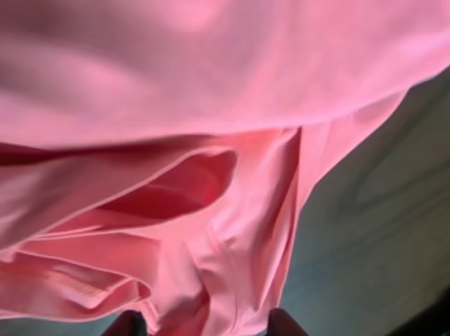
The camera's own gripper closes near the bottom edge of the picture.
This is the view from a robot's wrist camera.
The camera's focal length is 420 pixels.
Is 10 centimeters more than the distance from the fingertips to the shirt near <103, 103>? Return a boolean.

true

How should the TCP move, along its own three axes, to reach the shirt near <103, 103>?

3.1 centimeters left / 3.3 centimeters up / 6.9 centimeters forward

